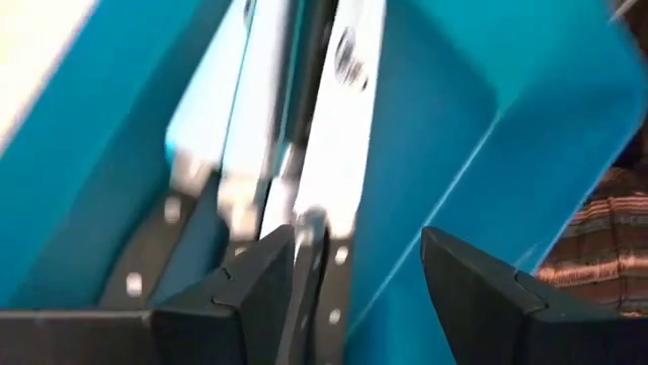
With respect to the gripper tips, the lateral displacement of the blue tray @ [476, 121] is 81 mm right.
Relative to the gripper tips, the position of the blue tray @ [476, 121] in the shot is higher.
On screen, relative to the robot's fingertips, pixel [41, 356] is lower.
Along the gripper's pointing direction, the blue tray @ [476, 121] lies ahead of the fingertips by 103 mm.
